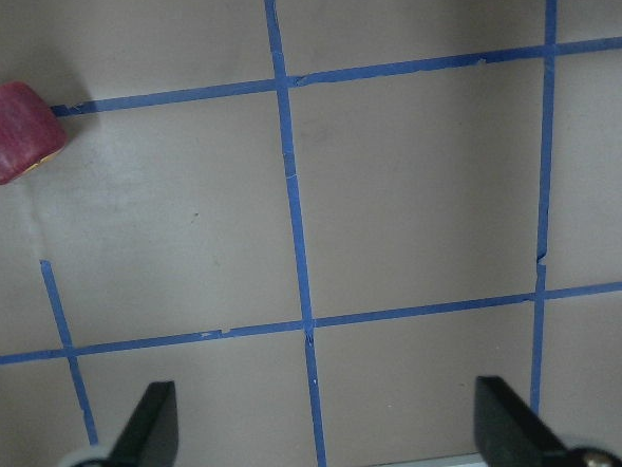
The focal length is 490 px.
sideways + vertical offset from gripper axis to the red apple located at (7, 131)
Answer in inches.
left by 9.1 and up by 3.9
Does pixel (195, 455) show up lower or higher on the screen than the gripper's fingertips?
lower
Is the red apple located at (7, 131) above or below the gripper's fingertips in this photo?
above
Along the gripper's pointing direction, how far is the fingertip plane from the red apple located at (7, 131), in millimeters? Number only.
231
